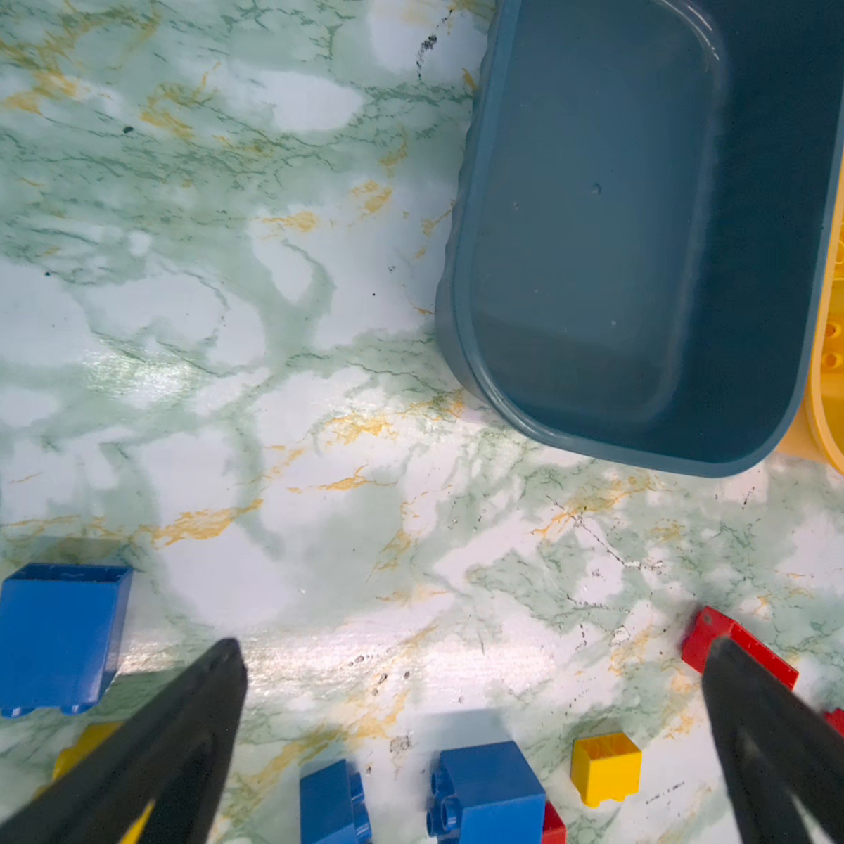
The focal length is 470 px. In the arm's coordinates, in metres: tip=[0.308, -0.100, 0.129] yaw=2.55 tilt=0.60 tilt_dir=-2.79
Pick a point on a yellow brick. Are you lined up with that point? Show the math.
Yellow brick: pixel (604, 771)
Going straight down, the gripper lands at: (363, 520)
Offset right in the image ≈ 0.115 m
Offset up in the image ≈ -0.124 m
Image right, in the arm's axes = (cos(yaw), sin(yaw)) = (cos(2.55), sin(2.55)) = (-0.830, 0.558)
Image up, in the arm's axes = (-sin(yaw), cos(yaw)) = (-0.558, -0.830)
Move = offset right × image right + offset up × image up = 0.115 × (-0.830, 0.558) + (-0.124) × (-0.558, -0.830) = (-0.026, 0.167) m
New position = tip + move = (0.308, -0.100) + (-0.026, 0.167) = (0.282, 0.067) m
Distance to move = √((-0.026)² + 0.167²) = 0.169 m
Lined up (within 0.02 m)? 0.169 ≥ 0.02, so no
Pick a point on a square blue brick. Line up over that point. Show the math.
Square blue brick: pixel (337, 816)
Going straight down, the gripper lands at: (363, 520)
Offset right in the image ≈ -0.015 m
Offset up in the image ≈ -0.098 m
Image right, in the arm's axes = (cos(yaw), sin(yaw)) = (cos(2.55), sin(2.55)) = (-0.830, 0.558)
Image up, in the arm's axes = (-sin(yaw), cos(yaw)) = (-0.558, -0.830)
Move = offset right × image right + offset up × image up = -0.015 × (-0.830, 0.558) + (-0.098) × (-0.558, -0.830) = (0.067, 0.073) m
New position = tip + move = (0.308, -0.100) + (0.067, 0.073) = (0.375, -0.027) m
Distance to move = √(0.067² + 0.073²) = 0.099 m
Lined up before moving (within 0.02 m)? 0.099 ≥ 0.02, so no
